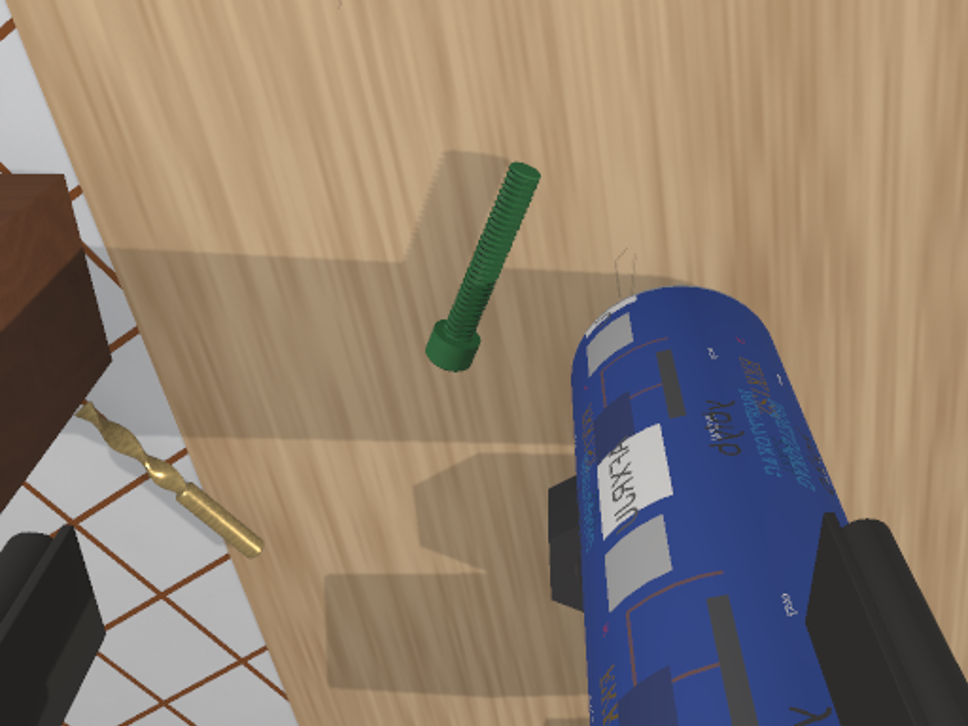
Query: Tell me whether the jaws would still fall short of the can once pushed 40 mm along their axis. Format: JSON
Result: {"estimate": false}
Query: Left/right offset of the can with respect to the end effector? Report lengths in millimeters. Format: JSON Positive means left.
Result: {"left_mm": -38}
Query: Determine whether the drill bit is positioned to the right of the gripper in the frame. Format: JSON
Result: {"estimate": false}
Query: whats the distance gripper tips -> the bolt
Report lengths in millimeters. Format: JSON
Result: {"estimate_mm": 108}
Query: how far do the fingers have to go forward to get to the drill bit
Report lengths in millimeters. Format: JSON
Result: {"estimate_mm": 115}
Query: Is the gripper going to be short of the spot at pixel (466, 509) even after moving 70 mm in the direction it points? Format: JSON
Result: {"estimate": true}
